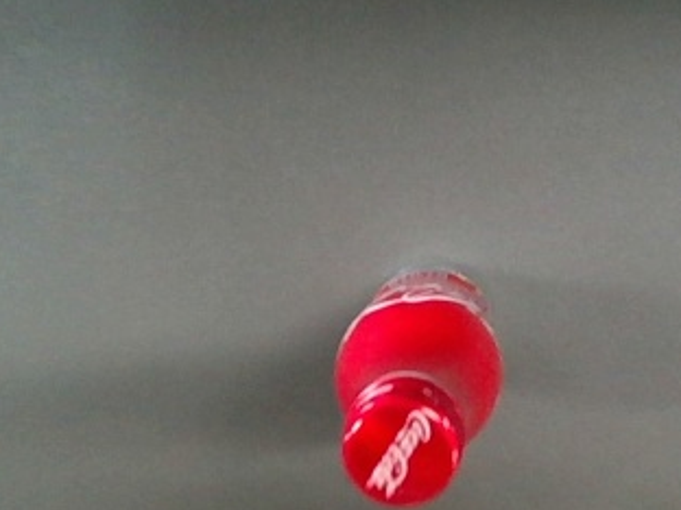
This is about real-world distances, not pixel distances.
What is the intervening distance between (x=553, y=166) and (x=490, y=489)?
0.465 ft

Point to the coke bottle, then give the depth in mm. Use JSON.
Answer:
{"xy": [411, 389], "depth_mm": 197}

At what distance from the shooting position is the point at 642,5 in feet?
1.09

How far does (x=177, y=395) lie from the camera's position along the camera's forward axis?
0.37 m

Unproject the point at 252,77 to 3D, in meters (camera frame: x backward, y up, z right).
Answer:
(-0.354, 0.071, -0.034)

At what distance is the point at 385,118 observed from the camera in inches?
13.72

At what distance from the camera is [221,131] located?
0.36m

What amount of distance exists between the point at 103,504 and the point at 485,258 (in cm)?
19.7

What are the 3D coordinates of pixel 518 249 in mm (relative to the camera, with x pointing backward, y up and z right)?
(-346, 2, 74)

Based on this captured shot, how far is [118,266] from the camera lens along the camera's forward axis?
367 mm

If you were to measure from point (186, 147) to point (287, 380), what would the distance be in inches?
4.09

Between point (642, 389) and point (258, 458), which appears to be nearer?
point (642, 389)

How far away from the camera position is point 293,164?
1.163ft

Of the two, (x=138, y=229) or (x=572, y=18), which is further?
(x=138, y=229)

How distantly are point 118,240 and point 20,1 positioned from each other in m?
0.10

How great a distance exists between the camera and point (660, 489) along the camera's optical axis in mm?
347

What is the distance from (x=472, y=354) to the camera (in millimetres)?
238
